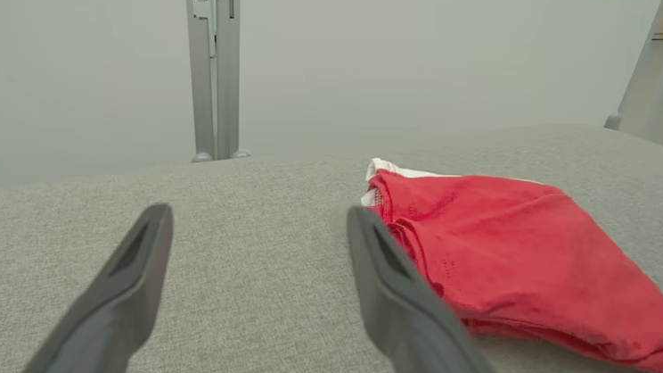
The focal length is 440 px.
pixel column 348, row 315 camera range (inches) = 10.3
the garment near column 523, row 272 camera range (inches) = 10.0
pixel column 356, row 72 camera range (inches) = 31.5
pixel column 88, row 53 camera range (inches) = 23.4
